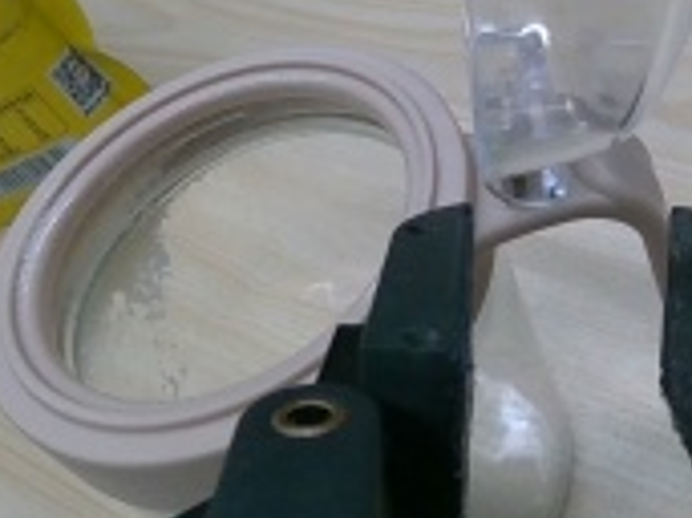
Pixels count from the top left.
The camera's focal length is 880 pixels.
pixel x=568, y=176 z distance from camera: 0.105 meters
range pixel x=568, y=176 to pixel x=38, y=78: 0.220 meters
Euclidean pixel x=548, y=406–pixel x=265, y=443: 0.138 meters
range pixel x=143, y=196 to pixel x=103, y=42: 0.226 meters
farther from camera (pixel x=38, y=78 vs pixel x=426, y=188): pixel x=38, y=78
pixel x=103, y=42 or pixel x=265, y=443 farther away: pixel x=103, y=42
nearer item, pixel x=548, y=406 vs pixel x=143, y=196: pixel x=143, y=196
